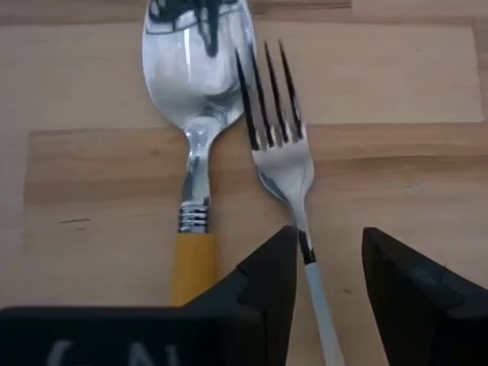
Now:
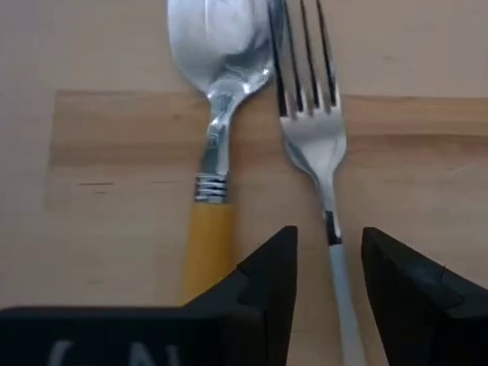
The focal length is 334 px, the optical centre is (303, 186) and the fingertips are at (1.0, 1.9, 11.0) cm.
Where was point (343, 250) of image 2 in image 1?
[318, 268]
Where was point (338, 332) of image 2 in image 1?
[319, 344]
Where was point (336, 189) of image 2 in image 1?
[308, 212]
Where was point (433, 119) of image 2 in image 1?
[389, 143]
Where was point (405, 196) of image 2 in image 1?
[370, 214]
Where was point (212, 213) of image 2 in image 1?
[194, 243]
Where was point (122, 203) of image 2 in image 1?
[103, 237]
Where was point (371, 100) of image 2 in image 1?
[334, 129]
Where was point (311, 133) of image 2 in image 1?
[281, 162]
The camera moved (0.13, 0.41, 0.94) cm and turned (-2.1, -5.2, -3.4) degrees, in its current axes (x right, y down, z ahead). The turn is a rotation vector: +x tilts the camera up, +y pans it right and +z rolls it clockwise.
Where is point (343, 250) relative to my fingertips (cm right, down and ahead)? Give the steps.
In image 1: (318, 268)
Lens distortion: small
Corrected for the turn = (318, 268) rotated by (2.1, 5.2, 3.4) degrees = (344, 257)
Parallax in y = 257 − 250 = 7 px, too small to triangulate
Depth ≈ 10.5 cm
Right of the camera = (x − centre x) × depth / focal length = (343 − 303) × 10.5 / 334 = 1.3 cm
Down from the camera = (y − centre y) × depth / focal length = (250 − 186) × 10.5 / 334 = 2.0 cm
Offset = (right, down, depth) − fingertips = (1.3, 2.0, 10.5) − (1.0, 1.9, 11.0) = (0.3, 0.1, -0.5) cm
Would closing now pinch that exact spot? yes
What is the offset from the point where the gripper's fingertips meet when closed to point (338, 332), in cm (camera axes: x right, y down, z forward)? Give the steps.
In image 1: (319, 344)
Lens distortion: small
Corrected for the turn = (319, 344) rotated by (2.1, 5.2, 3.4) degrees = (340, 332)
Parallax in x = 340 − 338 = 2 px, too small to triangulate
Depth ≈ 10.4 cm
Right of the camera = (x − centre x) × depth / focal length = (338 − 303) × 10.4 / 334 = 1.1 cm
Down from the camera = (y − centre y) × depth / focal length = (332 − 186) × 10.4 / 334 = 4.5 cm
Offset = (right, down, depth) − fingertips = (1.1, 4.5, 10.4) − (1.0, 1.9, 11.0) = (0.1, 2.6, -0.6) cm
Would closing now pinch that exact spot? no
